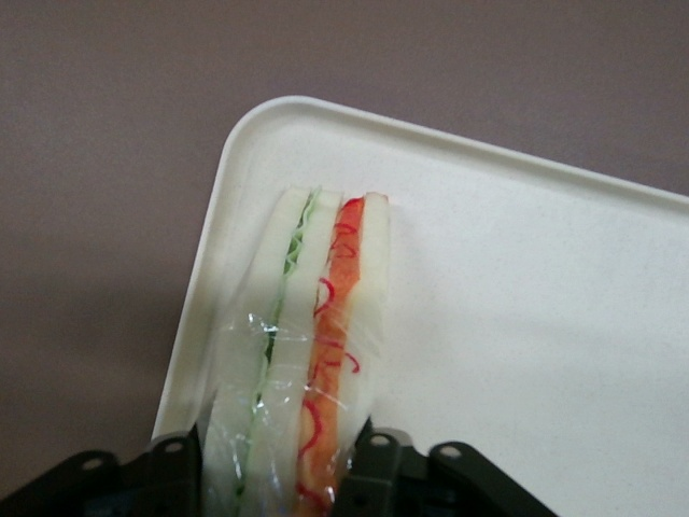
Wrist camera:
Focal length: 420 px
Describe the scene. A sandwich in clear plastic wrap, with white bread and green and orange-red fillings, is between the black jaws of a gripper. Below it is an off-white tray with rounded corners and a raised rim. The tray rests on a plain brownish-grey surface.
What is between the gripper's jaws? A wrapped sandwich
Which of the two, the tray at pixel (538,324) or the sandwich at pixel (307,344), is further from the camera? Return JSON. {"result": "tray"}
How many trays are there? There is one tray.
